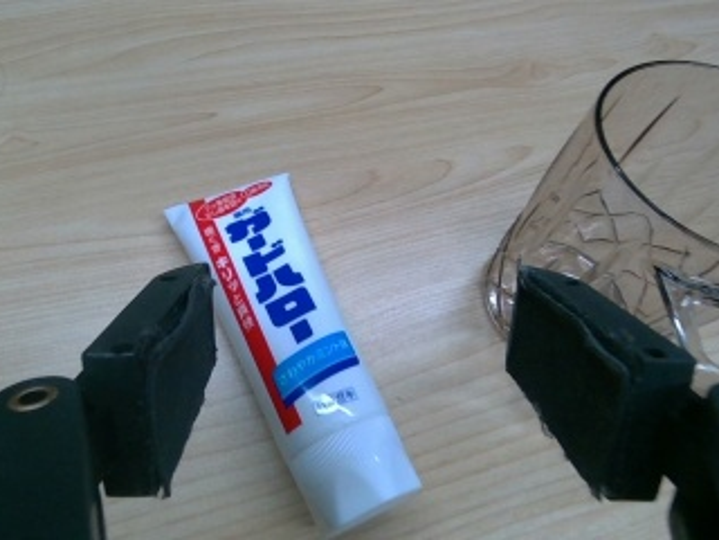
Judge whether the tube at (x=290, y=338) lies more than 0.09 m away from the camera.
Yep
